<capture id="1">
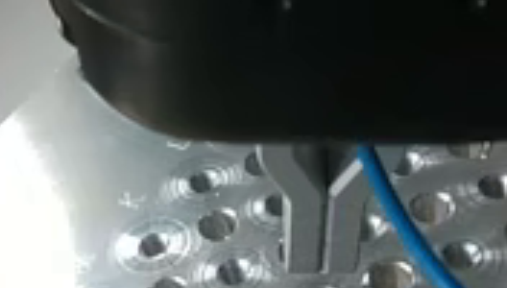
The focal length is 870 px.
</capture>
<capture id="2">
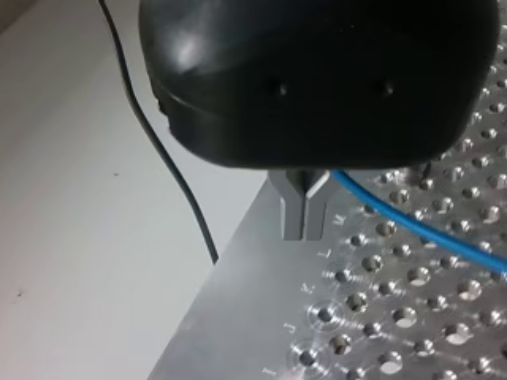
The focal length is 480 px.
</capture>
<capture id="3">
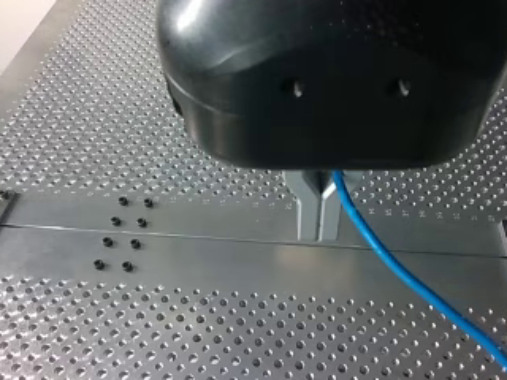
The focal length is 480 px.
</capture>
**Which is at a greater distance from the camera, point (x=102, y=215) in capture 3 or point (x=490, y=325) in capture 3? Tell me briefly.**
I'd go with point (x=102, y=215) in capture 3.

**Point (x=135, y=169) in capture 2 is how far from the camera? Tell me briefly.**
Looks like 133.2cm.

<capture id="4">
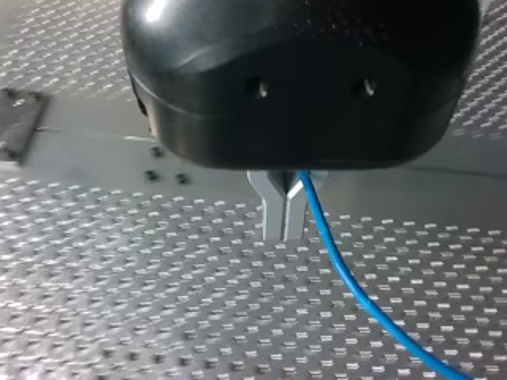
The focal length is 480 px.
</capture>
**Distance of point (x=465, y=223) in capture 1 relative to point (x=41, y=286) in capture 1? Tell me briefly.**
Just about 8.8cm.

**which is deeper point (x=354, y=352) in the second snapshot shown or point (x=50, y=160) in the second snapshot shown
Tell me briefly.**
point (x=50, y=160) in the second snapshot shown

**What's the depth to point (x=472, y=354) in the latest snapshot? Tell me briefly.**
I'd estimate 38.7cm.

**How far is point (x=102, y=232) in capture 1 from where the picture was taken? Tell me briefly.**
Looks like 19.0cm.

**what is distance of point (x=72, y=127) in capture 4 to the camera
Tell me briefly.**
Somewhere near 50.3cm.

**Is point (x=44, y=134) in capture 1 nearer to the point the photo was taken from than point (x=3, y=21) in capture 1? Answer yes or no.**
Yes.

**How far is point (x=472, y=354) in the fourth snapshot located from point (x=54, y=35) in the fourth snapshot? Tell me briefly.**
About 55.9cm apart.

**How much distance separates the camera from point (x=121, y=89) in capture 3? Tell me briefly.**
Roughly 73.6cm.

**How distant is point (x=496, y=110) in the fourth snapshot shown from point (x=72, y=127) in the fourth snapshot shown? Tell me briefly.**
That's roughly 46.6cm.

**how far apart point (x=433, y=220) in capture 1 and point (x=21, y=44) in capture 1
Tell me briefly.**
They're about 135.9cm apart.

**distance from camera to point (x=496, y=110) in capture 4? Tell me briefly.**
55.0cm, roughly.

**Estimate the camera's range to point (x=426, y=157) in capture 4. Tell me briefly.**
I'd say 50.5cm.

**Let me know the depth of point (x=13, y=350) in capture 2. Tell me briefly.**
About 106.2cm from the camera.

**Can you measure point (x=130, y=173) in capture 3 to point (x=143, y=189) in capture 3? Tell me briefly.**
Roughly 3.5cm.

